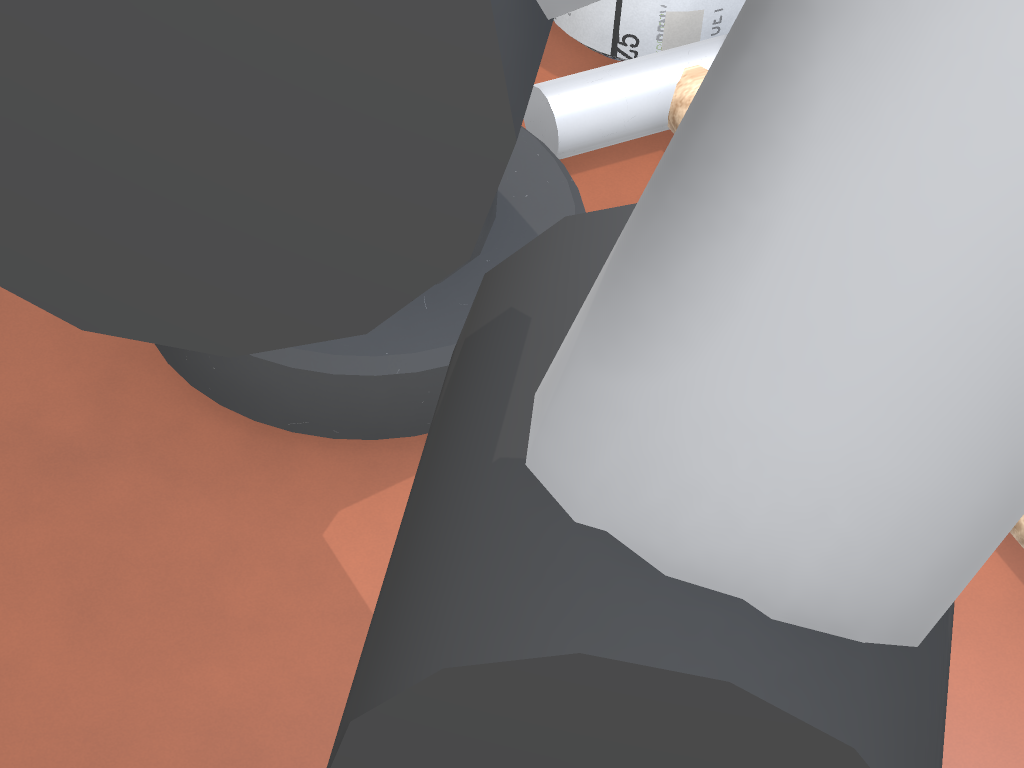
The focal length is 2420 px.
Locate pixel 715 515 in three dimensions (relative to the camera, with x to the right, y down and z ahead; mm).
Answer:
(31, 20, 372)

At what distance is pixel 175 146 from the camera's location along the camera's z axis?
340 millimetres

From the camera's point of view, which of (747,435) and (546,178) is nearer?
(747,435)

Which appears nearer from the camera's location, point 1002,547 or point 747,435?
point 747,435

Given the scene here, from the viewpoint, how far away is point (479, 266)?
2.426 ft

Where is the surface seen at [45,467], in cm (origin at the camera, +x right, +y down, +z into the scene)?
(-13.8, 2.5, 71.7)

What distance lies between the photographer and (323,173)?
0.338 meters

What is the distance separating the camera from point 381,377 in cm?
71.0

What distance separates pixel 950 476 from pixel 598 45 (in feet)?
1.734

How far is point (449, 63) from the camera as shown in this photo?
1.054ft

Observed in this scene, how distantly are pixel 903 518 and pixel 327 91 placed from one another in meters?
0.110

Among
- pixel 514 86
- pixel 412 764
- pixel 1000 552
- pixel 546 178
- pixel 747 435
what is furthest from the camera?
pixel 546 178

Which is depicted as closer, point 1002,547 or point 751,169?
point 751,169

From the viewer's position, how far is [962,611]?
69.8 cm

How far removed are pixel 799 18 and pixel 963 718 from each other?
37.7cm

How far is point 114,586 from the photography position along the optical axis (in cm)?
68.6

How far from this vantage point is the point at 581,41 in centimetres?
87.2

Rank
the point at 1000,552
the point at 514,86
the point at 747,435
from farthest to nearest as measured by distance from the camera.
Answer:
the point at 1000,552
the point at 747,435
the point at 514,86

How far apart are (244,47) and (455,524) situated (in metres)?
0.113

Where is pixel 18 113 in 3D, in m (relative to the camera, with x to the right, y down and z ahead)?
(-0.069, -0.038, 0.341)

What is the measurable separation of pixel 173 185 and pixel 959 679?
0.393 metres

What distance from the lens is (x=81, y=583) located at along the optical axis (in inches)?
27.00
